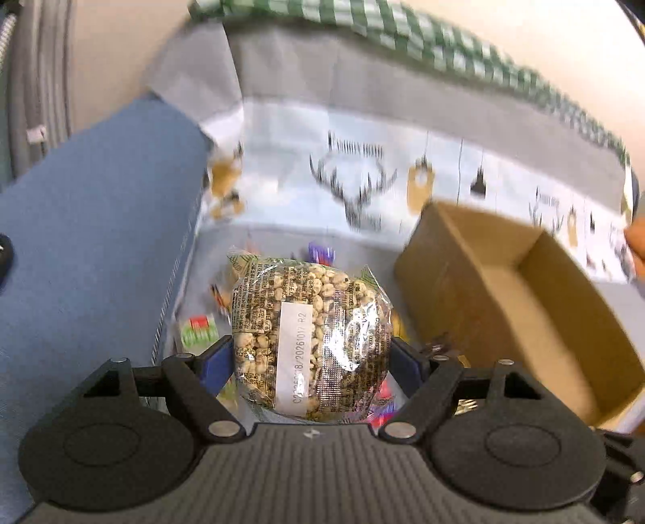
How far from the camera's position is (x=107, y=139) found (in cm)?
24.4

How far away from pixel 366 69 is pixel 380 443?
0.61 metres

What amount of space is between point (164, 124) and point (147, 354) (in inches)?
11.67

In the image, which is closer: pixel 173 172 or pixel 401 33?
pixel 173 172

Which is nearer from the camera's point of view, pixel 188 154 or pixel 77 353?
pixel 77 353

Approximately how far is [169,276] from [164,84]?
14.03 inches

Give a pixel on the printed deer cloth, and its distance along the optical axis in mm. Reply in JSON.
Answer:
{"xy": [355, 194], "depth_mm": 582}

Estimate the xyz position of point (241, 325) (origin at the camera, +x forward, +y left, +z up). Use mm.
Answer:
(127, 32, -24)

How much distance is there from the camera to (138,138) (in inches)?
10.76

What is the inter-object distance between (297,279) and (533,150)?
842mm

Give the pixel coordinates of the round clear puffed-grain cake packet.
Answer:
[311, 339]

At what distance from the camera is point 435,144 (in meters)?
0.57

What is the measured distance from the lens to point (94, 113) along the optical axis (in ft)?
1.83

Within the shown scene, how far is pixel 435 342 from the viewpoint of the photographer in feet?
1.09

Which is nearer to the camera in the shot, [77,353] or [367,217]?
[77,353]

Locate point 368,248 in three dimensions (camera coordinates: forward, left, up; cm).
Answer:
(46.7, -8.5, 3.3)

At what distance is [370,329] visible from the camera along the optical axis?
0.13 m

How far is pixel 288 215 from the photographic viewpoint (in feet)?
1.58

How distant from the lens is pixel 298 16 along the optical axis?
39.1 centimetres
